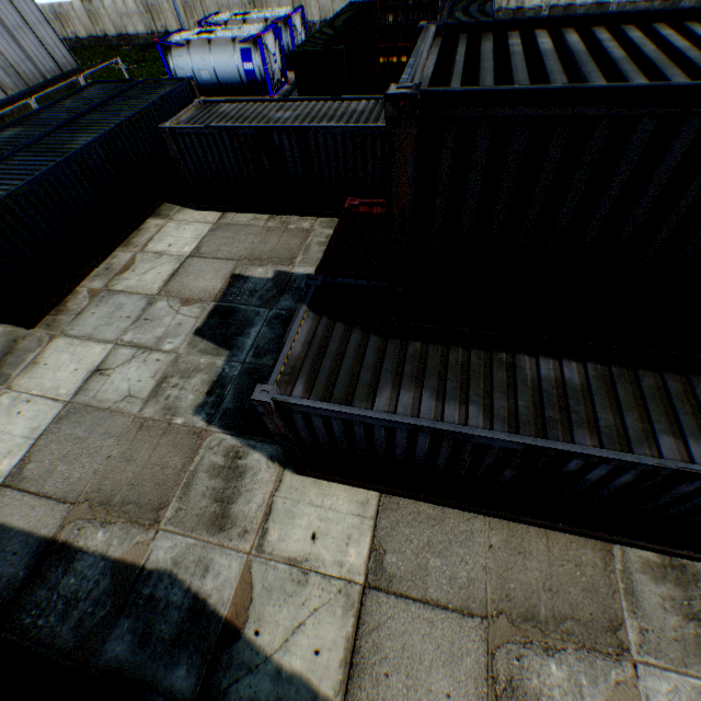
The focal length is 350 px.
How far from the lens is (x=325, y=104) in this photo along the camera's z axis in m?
12.1

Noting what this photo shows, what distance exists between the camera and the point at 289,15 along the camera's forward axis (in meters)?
22.8

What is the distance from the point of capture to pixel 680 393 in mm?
4379

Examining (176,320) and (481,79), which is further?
(176,320)

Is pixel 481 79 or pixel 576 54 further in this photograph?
pixel 576 54

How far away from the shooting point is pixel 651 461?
3.80 metres

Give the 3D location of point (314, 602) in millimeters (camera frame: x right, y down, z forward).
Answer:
(-584, 4142, 5750)

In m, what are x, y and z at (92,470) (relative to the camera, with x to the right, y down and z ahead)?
(-5.54, 2.58, 7.53)

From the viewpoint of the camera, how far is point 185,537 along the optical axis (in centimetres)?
654

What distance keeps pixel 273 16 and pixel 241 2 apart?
13.9 metres

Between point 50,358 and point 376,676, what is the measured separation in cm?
1078

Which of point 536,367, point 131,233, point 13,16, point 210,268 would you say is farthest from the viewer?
point 13,16

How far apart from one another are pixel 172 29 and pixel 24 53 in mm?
20556

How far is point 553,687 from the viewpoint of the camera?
4.92 meters

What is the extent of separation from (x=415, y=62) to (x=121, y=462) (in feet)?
28.6

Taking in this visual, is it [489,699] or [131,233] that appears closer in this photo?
[489,699]

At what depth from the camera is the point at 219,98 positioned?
23016 millimetres

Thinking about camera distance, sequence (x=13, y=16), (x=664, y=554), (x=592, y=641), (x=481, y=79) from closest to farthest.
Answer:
(x=481, y=79) < (x=592, y=641) < (x=664, y=554) < (x=13, y=16)

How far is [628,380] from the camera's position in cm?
457

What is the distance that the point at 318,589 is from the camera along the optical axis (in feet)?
19.2

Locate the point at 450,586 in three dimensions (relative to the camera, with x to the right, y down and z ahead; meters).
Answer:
(1.64, 3.86, 5.73)

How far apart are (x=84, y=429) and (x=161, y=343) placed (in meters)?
2.73

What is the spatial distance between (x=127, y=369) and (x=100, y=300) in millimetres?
3458
